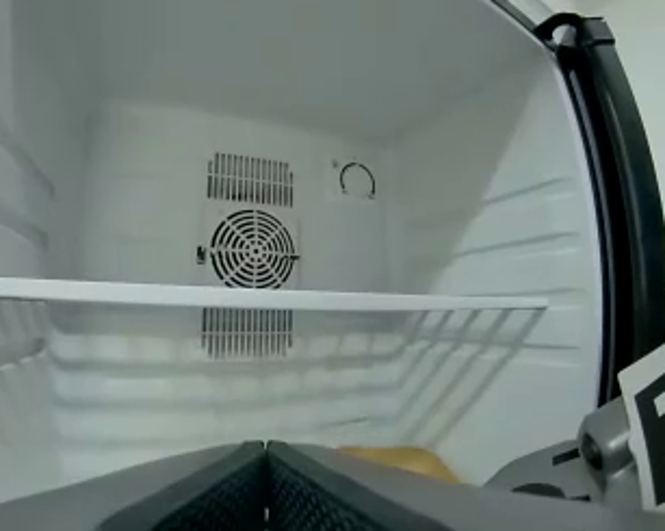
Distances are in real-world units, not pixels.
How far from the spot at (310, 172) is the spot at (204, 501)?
330 mm
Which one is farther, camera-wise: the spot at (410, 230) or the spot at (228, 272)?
the spot at (410, 230)
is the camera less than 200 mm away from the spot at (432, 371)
no
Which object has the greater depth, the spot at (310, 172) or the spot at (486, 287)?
the spot at (310, 172)
